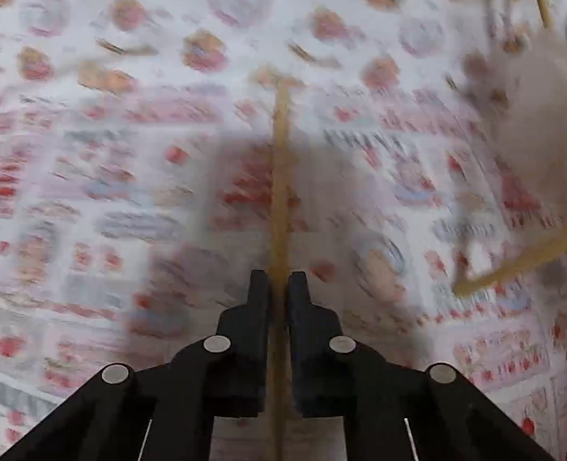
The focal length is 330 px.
Question: Camera-to-point at (102, 286) range (centimeters)? Just the number.
Answer: 13.4

Question: what depth is the point at (61, 340) at
Measure in centimeters. Just the number.
Answer: 11.7

Question: What is the distance between the camera and the point at (383, 350) (centimeters)? Just the number.
Answer: 13.0

Question: How far does the point at (44, 382) sit from the point at (383, 350) (centimeters)? Just the number.
Answer: 14.9

Question: Which is at less depth: the point at (318, 18) or the point at (44, 382)?
Answer: point at (44, 382)

Question: Could you tell me how far apart the point at (61, 340) and the point at (102, 286) really are (centimeters)? Just the number.
Answer: 3.3

Question: If you stretched a string from the point at (318, 18) straight to the point at (115, 392), how long would it be (centimeters)? Just the number.
Answer: 21.9

